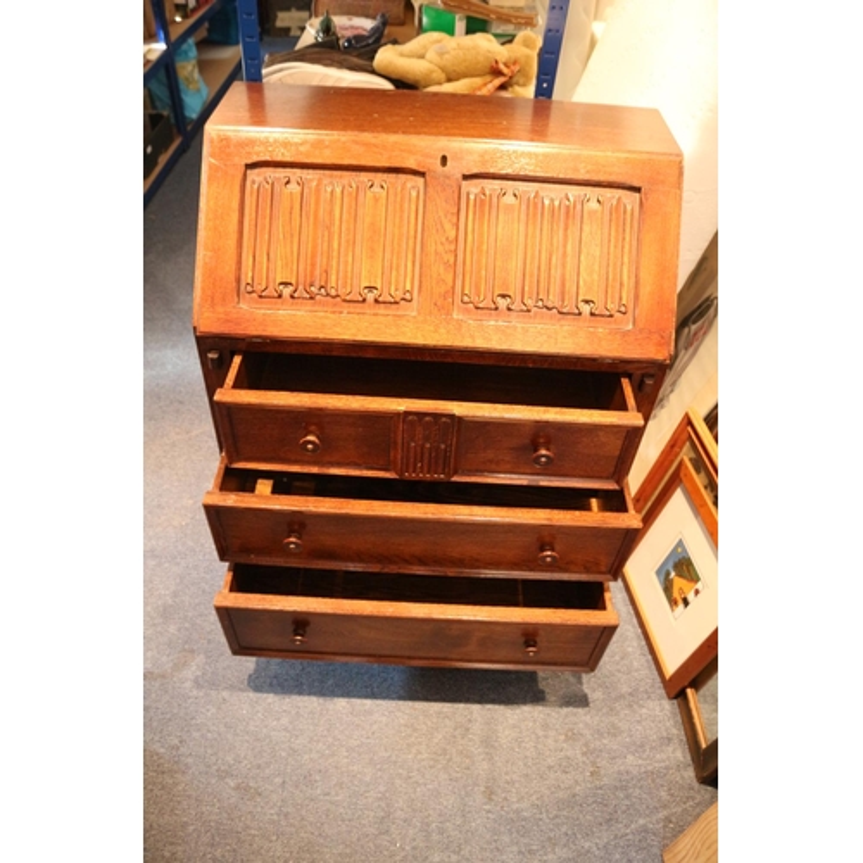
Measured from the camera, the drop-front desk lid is 5 ft away.
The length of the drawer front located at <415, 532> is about 2 ft.
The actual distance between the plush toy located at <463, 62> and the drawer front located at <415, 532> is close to 3 ft.
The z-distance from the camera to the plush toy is 7 ft.
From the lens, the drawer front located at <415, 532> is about 6 ft away.
